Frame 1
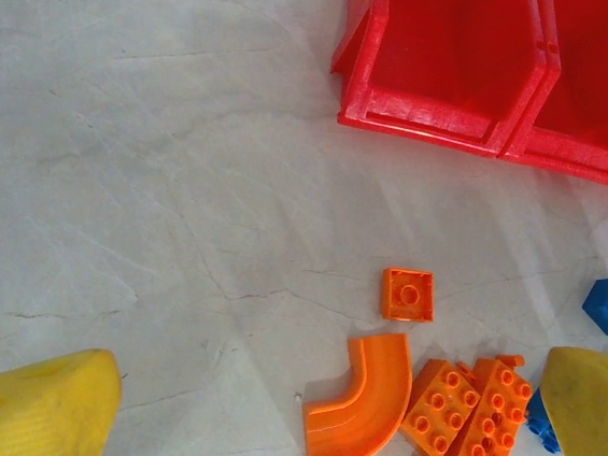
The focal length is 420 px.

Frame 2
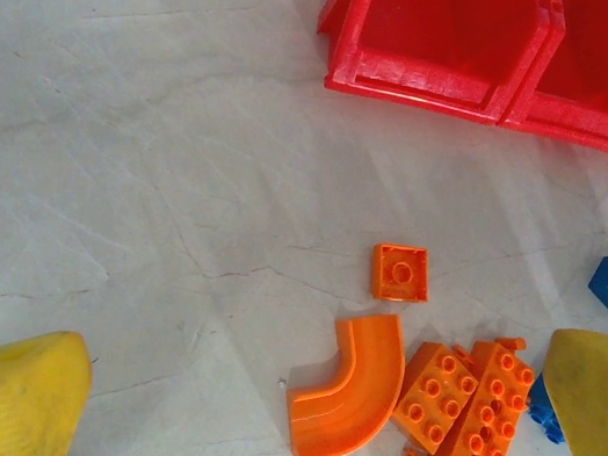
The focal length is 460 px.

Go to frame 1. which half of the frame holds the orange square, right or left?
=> Right
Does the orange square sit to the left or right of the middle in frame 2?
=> Right
